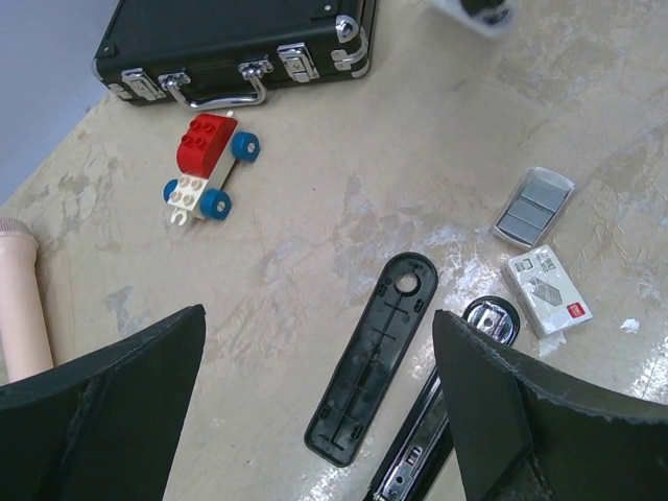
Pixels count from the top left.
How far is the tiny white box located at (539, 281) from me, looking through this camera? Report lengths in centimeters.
It's roughly 26.3 centimeters from the lens.
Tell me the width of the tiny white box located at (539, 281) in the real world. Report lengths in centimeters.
Roughly 3.3 centimeters.
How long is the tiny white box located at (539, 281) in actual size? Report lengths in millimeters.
Maybe 53 millimeters.
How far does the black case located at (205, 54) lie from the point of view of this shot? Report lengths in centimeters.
The camera is 38.5 centimeters from the black case located at (205, 54).
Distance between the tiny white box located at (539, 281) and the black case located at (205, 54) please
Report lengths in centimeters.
About 35.3 centimeters, straight-line.
